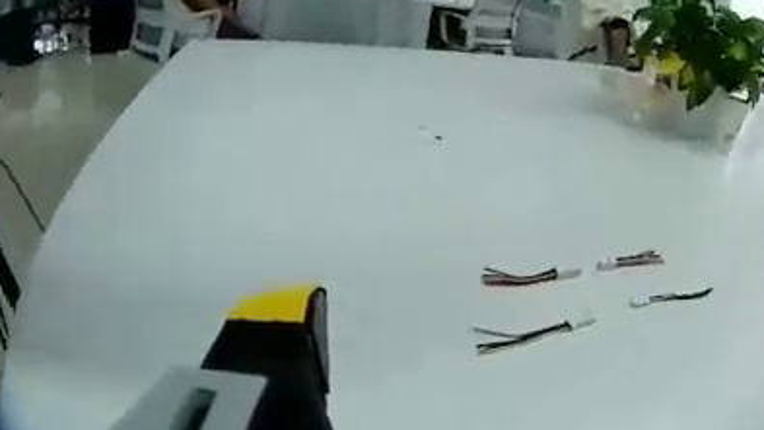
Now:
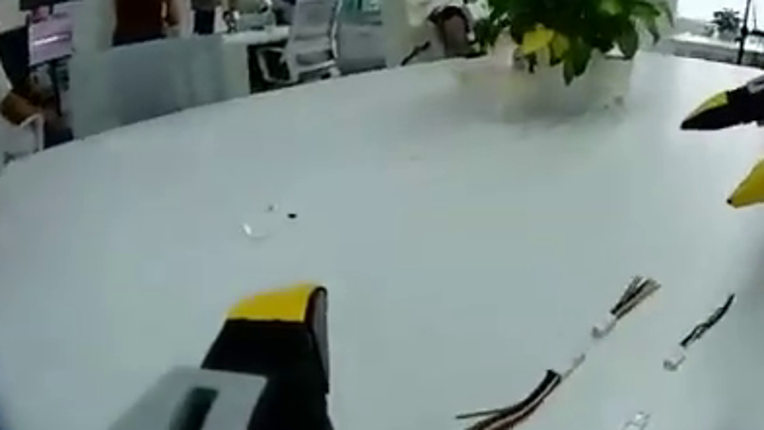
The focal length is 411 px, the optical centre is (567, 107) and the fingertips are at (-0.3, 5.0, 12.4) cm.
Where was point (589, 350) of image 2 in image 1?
[586, 271]
